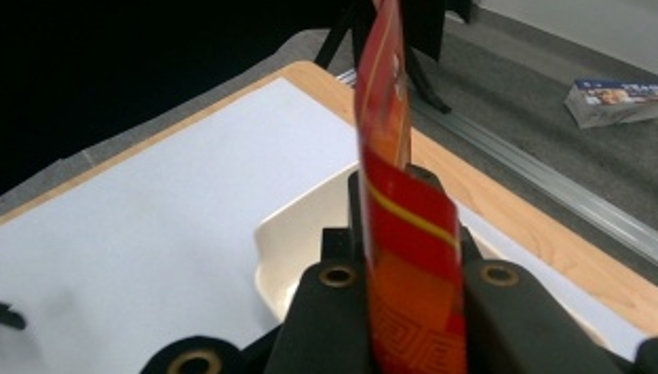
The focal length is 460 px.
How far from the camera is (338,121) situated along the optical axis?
565mm

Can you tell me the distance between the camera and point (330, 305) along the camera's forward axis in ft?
0.225

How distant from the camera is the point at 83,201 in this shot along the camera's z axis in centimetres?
52.0

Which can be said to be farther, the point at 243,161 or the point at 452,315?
the point at 243,161

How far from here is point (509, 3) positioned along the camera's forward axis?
1711 mm

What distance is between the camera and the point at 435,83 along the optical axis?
163.9 centimetres

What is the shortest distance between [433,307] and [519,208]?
17.33 inches

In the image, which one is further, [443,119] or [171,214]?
[443,119]

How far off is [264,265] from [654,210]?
121.9 centimetres

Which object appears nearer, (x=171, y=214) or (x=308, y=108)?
(x=171, y=214)

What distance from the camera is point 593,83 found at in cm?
140.2

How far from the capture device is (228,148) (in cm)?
55.2

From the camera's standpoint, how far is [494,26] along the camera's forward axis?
5.943 feet

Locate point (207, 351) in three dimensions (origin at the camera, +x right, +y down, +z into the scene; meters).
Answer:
(-0.016, 0.022, 0.062)

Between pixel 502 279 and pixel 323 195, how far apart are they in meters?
0.309

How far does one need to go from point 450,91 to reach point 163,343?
1.410 metres

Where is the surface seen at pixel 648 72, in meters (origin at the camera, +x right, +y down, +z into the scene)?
(1.052, -0.375, 1.444)

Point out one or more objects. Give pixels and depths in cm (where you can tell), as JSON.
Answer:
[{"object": "thin red strip", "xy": [391, 134]}, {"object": "tray", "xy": [298, 239], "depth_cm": 38.9}]
